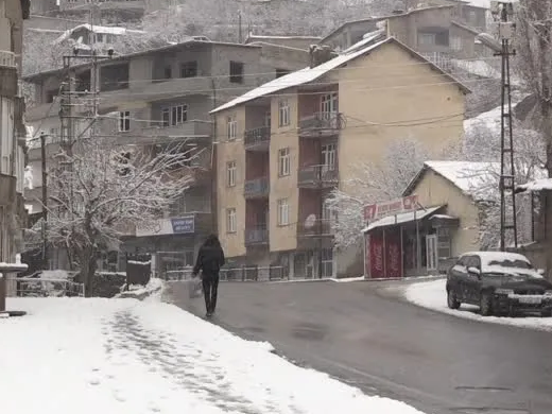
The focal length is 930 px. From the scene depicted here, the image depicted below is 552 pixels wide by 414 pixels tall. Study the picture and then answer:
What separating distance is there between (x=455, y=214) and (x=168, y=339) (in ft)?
113

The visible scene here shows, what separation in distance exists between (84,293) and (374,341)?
25396mm

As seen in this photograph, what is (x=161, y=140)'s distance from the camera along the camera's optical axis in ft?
232

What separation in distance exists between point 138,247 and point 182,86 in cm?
1306

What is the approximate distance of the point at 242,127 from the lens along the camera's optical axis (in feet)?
220

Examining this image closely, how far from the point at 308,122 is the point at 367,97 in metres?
4.25

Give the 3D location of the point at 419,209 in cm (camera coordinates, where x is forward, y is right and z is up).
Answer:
(4848, 751, -14)

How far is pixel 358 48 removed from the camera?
67109 mm

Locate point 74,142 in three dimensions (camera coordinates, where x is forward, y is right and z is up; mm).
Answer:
(44570, -9659, 3084)

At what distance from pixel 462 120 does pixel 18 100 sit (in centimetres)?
3514

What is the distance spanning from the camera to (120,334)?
1513cm

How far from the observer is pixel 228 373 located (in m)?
10.8

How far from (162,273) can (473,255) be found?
45810mm

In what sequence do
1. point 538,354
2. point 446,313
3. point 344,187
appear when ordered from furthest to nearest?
point 344,187 > point 446,313 > point 538,354

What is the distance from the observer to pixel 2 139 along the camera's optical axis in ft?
98.2

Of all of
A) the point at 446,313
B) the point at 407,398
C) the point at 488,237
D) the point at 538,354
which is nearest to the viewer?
the point at 407,398

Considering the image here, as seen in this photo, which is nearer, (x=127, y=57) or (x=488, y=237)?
(x=488, y=237)

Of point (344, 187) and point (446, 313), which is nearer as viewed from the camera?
point (446, 313)

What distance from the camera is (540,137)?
32.5m

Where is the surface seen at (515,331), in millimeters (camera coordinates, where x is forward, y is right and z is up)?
(19186, 4941, -2575)

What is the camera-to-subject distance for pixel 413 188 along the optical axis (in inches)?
2044

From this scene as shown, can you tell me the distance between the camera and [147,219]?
47584 millimetres
